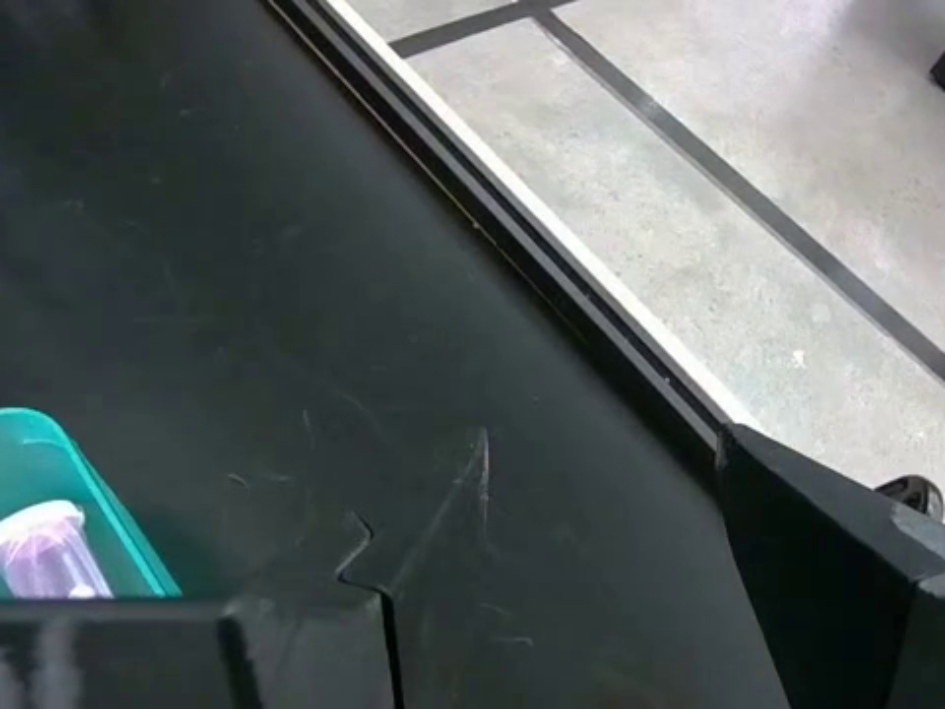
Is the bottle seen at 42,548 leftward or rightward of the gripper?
Easy: left.

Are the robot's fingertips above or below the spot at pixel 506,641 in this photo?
In the photo, the robot's fingertips are above the spot at pixel 506,641.

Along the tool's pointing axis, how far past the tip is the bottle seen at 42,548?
8.2 cm.

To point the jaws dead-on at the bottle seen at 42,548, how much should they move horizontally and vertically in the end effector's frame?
Move 18.5 cm left and 8.2 cm down.

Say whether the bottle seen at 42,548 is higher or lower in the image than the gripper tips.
In the image, the bottle seen at 42,548 appears lower than the gripper tips.

